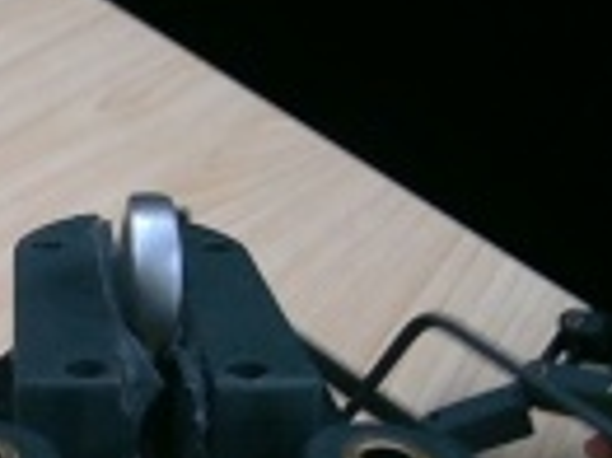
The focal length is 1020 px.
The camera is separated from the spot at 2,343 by 33.3 cm.
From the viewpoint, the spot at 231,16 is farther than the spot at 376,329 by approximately 82.4 cm.
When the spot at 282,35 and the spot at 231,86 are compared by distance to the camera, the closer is the spot at 231,86.
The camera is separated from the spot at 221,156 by 46.8 cm.
